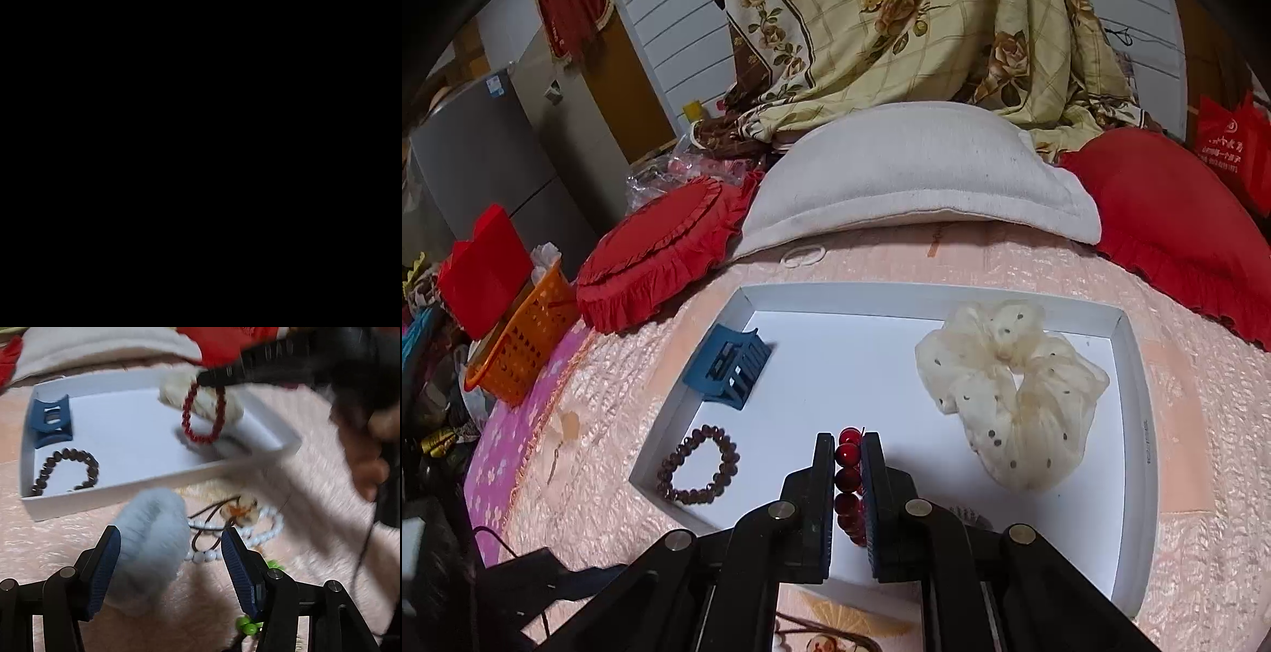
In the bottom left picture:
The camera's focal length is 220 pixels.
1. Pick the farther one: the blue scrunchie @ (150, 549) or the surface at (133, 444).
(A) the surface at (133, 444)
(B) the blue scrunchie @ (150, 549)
A
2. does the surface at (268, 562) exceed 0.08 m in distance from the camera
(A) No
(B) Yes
B
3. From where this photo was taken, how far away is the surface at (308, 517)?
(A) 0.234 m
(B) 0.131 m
A
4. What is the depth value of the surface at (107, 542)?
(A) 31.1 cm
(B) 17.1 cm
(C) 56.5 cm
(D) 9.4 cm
D
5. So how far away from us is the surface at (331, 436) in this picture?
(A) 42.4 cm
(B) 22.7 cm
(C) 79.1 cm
A
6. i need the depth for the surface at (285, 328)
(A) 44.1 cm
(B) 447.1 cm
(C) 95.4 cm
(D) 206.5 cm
C
